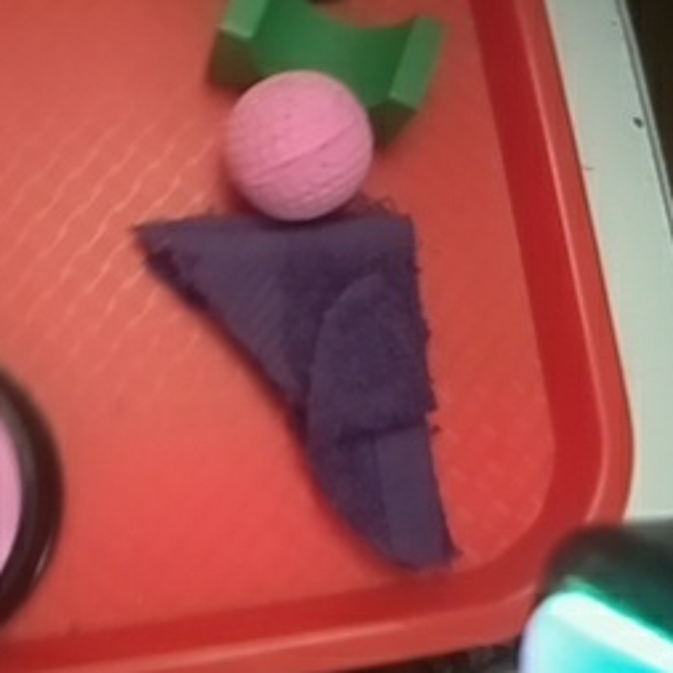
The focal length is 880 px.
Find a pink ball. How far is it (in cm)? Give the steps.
Pixel: (296, 152)
Endpoints: (299, 73), (299, 219)
Apparent span = 219 - 73 = 146 px
Actual span ≈ 4.0 cm
Depth = focal length · actual span / apparent span = 880 · 4.0 / 146 = 24.1 cm
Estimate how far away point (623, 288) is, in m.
0.277
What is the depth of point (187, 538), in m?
0.249
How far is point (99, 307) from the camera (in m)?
0.259
